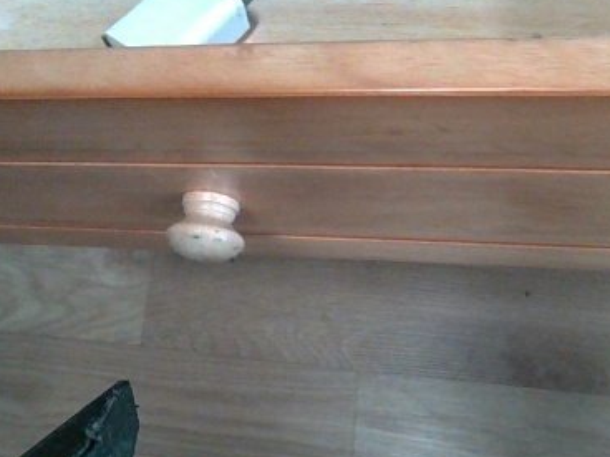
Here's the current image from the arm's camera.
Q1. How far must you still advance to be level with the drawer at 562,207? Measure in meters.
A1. 0.100 m ahead.

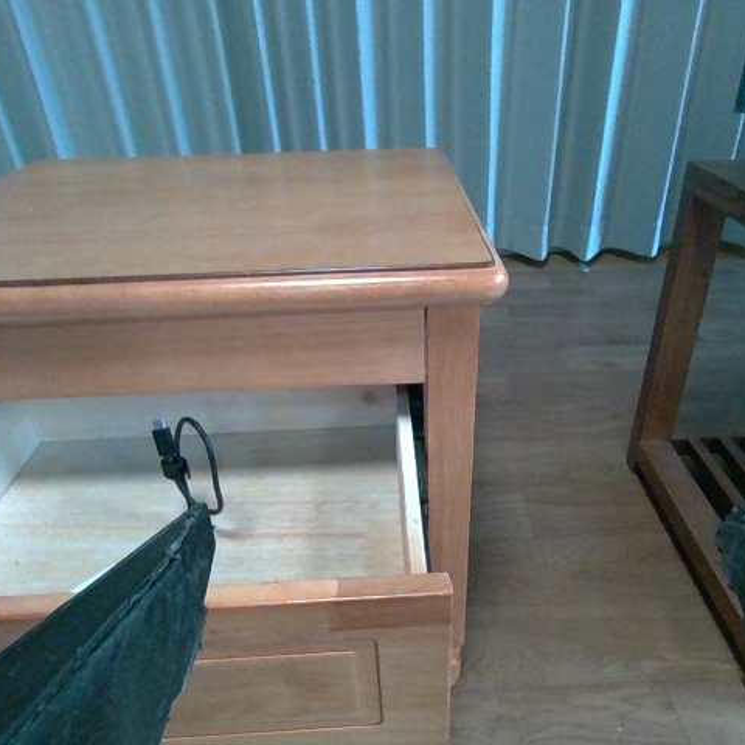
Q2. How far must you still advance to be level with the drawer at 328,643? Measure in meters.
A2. 0.125 m ahead.

